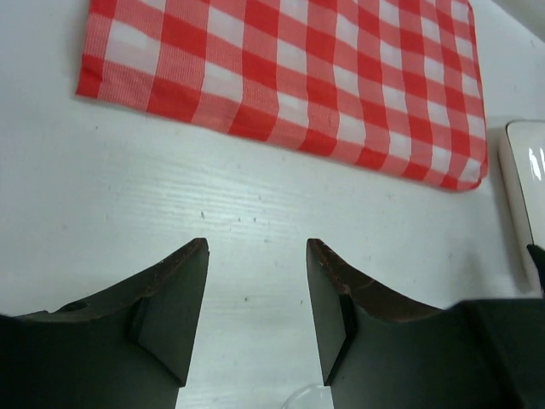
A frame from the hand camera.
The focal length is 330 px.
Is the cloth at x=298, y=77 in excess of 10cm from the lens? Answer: Yep.
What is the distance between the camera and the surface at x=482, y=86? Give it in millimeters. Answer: 440
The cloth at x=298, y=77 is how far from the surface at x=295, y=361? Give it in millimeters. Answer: 245
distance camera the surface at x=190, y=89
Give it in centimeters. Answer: 23.9
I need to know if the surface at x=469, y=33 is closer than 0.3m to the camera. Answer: Nope.
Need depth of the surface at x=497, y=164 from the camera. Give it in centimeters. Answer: 47.3
